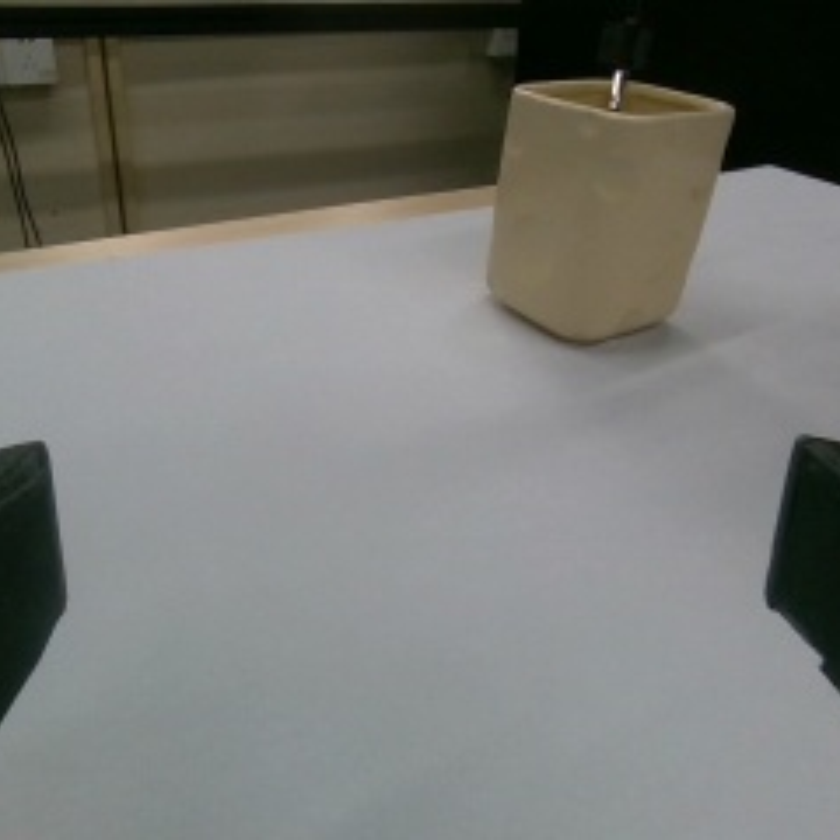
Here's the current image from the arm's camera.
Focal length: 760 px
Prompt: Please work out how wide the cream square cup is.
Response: 9.6 cm

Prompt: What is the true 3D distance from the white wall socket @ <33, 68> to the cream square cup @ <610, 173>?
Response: 125.7 cm

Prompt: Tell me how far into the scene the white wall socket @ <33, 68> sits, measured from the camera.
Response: 128.6 cm

